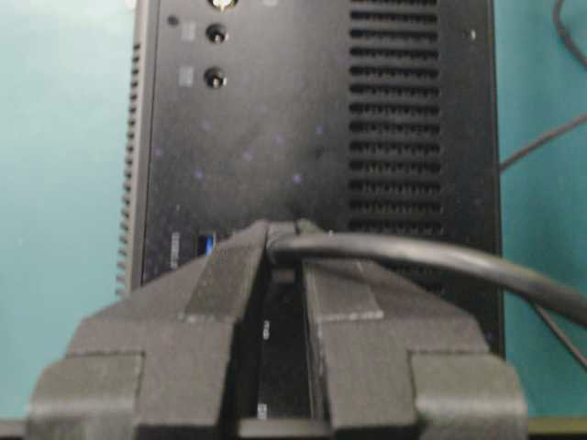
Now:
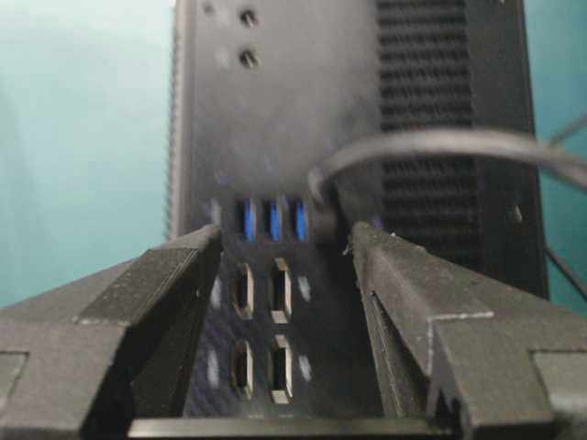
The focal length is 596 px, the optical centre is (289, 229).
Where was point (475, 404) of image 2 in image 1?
on the gripper
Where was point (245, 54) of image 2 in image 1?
[210, 72]
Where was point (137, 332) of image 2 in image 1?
on the gripper
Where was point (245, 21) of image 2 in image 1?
[211, 36]
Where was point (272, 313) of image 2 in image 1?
moved
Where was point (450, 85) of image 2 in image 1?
[419, 123]
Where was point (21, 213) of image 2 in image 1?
out of view
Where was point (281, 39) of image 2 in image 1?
[250, 60]
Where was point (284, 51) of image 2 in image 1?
[253, 74]
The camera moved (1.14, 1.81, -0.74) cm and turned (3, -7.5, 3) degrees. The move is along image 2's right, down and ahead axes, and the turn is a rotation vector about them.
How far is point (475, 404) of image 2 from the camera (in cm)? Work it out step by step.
Match in image 1: it moves with the camera, so can't triangulate
Estimated depth ≈ 7.0 cm
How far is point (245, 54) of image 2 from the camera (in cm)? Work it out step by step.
Match in image 1: (210, 72)
Lens distortion: small
Corrected for the turn = (210, 72) rotated by (-3, 7.5, -3) degrees = (282, 109)
Shift in y = 109 - 54 = 55 px
Pixels from centre = 109 - 229 = -120 px
Depth = (focal length · move down - pixels from centre · move ahead) / shift = (596 · 1.81 - (-120) · (-0.74)) / 55 = (1078.76 - 88.8) / 55 = 989.96 / 55 = 18.0 cm
